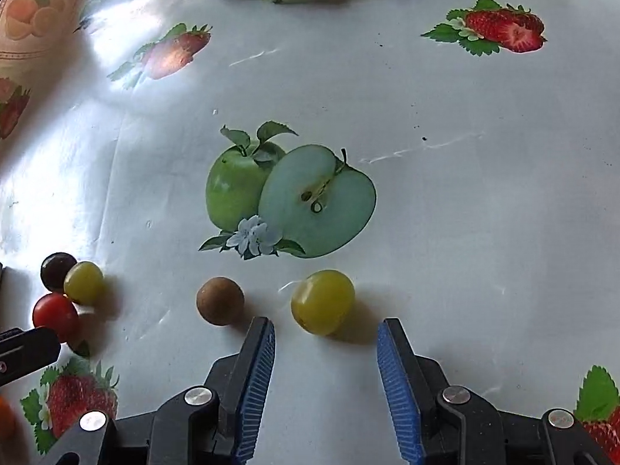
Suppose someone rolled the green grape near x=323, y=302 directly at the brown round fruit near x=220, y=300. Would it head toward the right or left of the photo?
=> Left
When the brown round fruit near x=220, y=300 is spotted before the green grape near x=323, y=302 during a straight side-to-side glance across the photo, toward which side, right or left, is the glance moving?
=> Right
